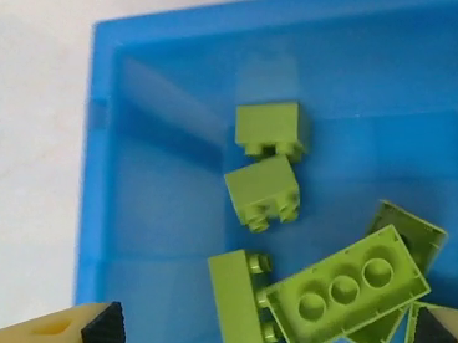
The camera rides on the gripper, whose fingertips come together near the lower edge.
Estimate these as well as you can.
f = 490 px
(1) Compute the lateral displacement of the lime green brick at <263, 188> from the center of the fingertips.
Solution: left 0.1 in
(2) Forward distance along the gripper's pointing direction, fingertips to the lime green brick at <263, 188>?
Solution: 5.2 in
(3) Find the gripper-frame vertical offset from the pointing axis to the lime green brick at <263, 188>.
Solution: down 1.8 in
